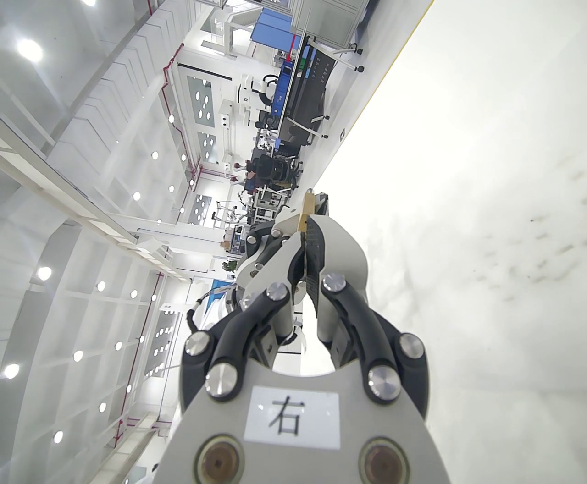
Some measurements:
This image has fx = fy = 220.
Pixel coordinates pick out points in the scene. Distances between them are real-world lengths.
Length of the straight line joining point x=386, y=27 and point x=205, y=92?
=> approximately 529.7 centimetres
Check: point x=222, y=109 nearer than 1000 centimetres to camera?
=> yes
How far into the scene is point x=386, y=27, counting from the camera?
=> approximately 203.5 centimetres
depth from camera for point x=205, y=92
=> approximately 569.7 centimetres
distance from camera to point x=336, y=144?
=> approximately 287.6 centimetres
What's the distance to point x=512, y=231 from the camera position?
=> approximately 15.7 centimetres
